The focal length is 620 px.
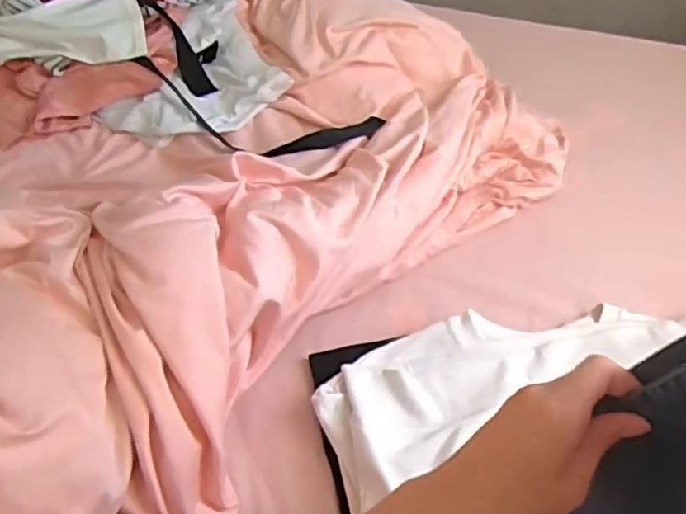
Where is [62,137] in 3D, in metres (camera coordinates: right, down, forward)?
(-0.429, -0.183, 0.926)

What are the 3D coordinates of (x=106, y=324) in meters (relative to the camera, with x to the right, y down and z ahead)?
(-0.220, 0.063, 0.568)

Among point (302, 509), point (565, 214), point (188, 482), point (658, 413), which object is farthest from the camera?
point (565, 214)

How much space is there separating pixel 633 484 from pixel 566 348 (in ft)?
1.078

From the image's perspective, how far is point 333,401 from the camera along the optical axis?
2.117ft

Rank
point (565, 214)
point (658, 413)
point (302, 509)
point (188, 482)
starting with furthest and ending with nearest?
point (565, 214), point (302, 509), point (188, 482), point (658, 413)

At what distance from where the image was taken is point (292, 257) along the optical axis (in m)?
0.681

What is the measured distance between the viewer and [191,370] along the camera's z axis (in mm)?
565

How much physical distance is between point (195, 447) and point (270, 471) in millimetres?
103

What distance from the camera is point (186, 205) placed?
0.635 meters

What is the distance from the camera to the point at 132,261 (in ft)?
1.896

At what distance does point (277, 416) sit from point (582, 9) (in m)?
1.302

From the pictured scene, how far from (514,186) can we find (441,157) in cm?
13.2

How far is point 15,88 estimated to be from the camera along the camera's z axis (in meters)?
0.945

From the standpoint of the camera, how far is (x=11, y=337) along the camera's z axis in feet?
1.705

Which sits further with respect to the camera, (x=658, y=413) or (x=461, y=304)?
(x=461, y=304)

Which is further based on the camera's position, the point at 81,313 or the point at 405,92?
the point at 405,92

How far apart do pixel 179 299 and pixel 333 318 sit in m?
0.227

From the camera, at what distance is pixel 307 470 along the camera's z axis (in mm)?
646

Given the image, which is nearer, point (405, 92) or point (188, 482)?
point (188, 482)

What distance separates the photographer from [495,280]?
834 mm

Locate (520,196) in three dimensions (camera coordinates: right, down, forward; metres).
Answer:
(0.251, -0.085, 0.900)

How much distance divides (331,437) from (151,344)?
204 millimetres
